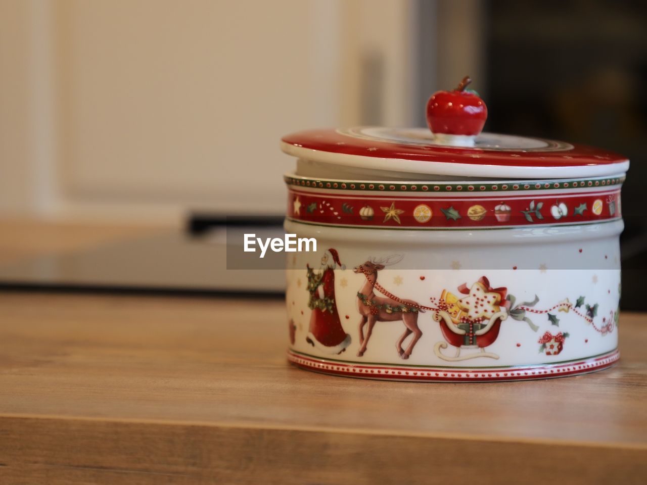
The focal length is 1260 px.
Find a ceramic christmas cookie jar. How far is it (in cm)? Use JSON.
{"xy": [452, 251], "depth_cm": 61.0}
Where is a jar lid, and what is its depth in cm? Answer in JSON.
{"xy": [452, 157], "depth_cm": 59.9}
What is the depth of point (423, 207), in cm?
60.7
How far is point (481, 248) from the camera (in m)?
0.61
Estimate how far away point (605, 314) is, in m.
0.64
